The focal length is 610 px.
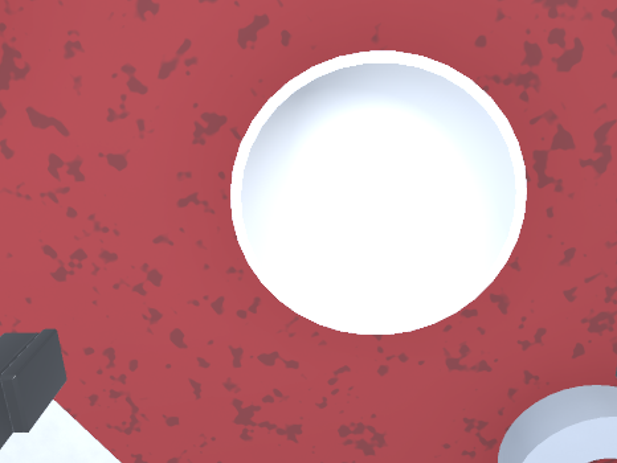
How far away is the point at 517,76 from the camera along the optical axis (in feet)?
0.611

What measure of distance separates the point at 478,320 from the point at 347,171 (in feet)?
0.241

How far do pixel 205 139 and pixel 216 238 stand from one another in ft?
0.112

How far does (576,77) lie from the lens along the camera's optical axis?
0.608ft

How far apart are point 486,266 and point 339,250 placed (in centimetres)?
4.9

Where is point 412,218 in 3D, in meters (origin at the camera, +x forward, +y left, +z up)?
(0.199, -0.034, 0.004)

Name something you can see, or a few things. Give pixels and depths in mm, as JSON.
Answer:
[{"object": "bowl", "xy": [378, 192], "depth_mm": 197}]

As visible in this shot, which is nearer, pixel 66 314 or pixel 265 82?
pixel 265 82

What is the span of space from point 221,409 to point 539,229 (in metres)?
0.135

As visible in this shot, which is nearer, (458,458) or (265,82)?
(265,82)

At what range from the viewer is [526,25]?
0.595 feet

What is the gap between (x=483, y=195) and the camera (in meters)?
0.185

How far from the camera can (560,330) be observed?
0.215 meters

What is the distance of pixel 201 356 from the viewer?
8.89 inches

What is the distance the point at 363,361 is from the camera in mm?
223

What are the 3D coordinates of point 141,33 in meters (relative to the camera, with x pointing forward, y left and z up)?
(0.189, 0.051, 0.060)

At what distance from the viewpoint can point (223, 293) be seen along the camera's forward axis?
0.217 m
